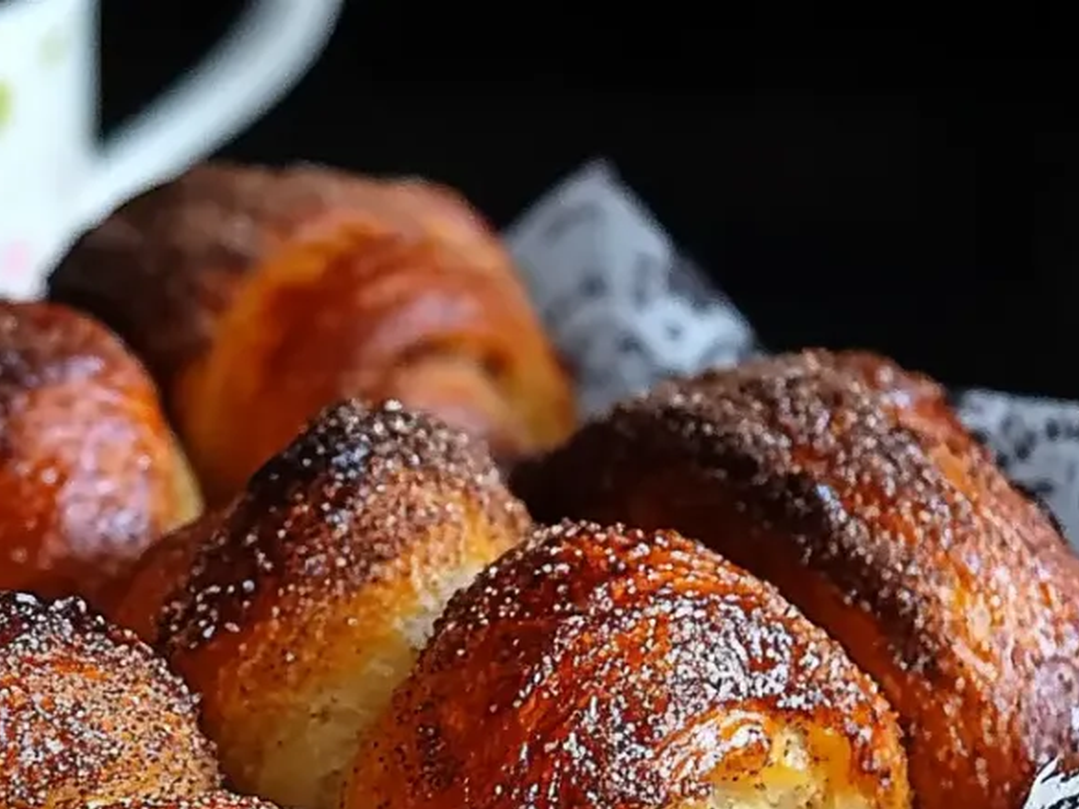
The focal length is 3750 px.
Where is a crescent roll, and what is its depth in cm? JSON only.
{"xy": [886, 590], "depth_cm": 39.0}
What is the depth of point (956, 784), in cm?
38.7
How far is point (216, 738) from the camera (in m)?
0.388
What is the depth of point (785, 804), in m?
0.378
